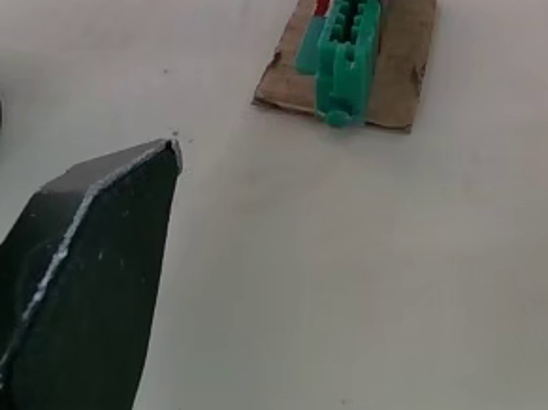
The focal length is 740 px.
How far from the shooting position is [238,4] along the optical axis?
14.9 centimetres

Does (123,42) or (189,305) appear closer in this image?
(189,305)

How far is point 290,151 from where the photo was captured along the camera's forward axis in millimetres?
121

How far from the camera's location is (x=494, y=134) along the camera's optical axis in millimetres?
121

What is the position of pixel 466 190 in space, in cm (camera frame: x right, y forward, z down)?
(3.0, 11.3, -0.2)

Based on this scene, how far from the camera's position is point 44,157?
4.84 inches

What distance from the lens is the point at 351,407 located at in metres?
0.09

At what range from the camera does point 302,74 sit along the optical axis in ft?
0.43

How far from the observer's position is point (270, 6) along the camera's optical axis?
0.15m

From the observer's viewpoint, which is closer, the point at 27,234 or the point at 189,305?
the point at 27,234

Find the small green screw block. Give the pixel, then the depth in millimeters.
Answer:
[358,23], 120 millimeters

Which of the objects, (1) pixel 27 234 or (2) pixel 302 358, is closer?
(1) pixel 27 234

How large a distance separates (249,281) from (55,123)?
47 millimetres

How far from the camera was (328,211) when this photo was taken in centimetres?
11.2

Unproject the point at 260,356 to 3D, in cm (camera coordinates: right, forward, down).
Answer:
(-0.2, 9.8, 1.9)

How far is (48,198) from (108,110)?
4.9 centimetres

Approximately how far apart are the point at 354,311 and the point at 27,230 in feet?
0.14
